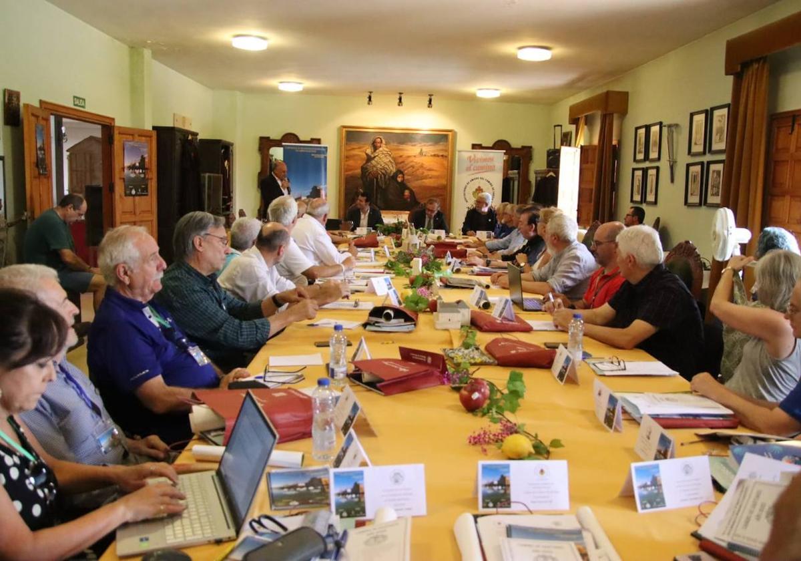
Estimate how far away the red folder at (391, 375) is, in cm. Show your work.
Edge pixels: (350, 376), (442, 376)
Actual size ≈ 32.8 cm
Apparent size = 442 − 350 = 92 px
Focal length ≈ 690 px
Distance from the camera = focal length × actual size / apparent size = 690 × 32.8 / 92 = 246.0 cm
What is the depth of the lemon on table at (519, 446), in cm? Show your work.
Edge pixels: (500, 449), (534, 449)
Actual size ≈ 8.6 cm
Apparent size = 534 − 500 = 34 px
Distance from the camera = focal length × actual size / apparent size = 690 × 8.6 / 34 = 174.5 cm
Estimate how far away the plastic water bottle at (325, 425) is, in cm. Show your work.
Edge pixels: (322, 377), (324, 462)
Actual size ≈ 22.7 cm
Apparent size = √((324 − 322)² + (462 − 377)²) = 85 px
Distance from the camera = focal length × actual size / apparent size = 690 × 22.7 / 85 = 184.3 cm
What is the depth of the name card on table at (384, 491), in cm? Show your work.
Edge pixels: (329, 492), (426, 488)
Actual size ≈ 21.0 cm
Apparent size = √((426 − 329)² + (492 − 488)²) = 97 px
Distance from the camera = focal length × actual size / apparent size = 690 × 21.0 / 97 = 149.4 cm
